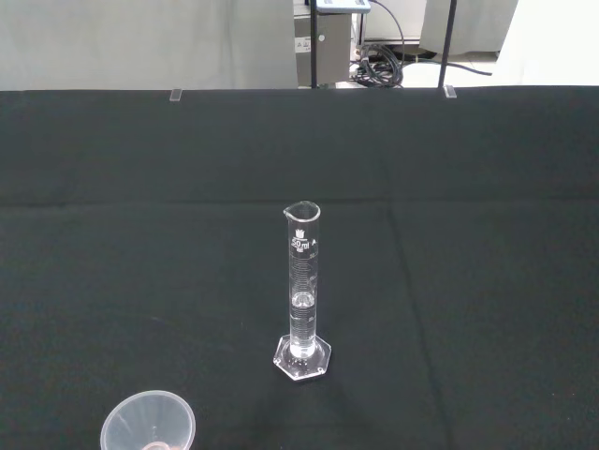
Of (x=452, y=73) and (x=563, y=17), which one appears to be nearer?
(x=563, y=17)

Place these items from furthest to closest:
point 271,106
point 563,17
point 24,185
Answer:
point 563,17, point 271,106, point 24,185

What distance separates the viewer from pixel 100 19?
203.5 cm

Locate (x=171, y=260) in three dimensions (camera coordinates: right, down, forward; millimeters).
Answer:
(-162, 43, 712)

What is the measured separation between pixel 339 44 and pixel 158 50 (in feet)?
2.271

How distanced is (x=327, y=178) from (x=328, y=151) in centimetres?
7.4

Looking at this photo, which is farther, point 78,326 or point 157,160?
point 157,160

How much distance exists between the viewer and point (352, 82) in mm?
2512

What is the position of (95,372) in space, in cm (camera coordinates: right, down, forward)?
(-21.0, 15.0, 58.8)

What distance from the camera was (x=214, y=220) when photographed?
2.525 feet

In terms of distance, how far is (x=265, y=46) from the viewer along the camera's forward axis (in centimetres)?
212.9

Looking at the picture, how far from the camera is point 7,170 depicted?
0.856m

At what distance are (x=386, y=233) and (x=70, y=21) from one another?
5.710 feet

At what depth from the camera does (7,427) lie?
21.29 inches

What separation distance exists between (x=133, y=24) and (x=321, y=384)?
182.8 cm

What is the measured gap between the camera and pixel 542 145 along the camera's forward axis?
91.8cm

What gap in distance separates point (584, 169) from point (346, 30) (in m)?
1.546

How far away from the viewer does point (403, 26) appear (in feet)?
8.616

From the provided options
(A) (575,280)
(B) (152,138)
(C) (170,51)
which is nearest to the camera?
(A) (575,280)

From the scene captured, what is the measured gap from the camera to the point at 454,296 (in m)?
0.670

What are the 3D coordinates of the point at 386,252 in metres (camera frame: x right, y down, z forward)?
(0.107, 0.034, 0.725)

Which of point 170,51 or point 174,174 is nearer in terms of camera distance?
point 174,174

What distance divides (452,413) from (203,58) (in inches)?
73.03
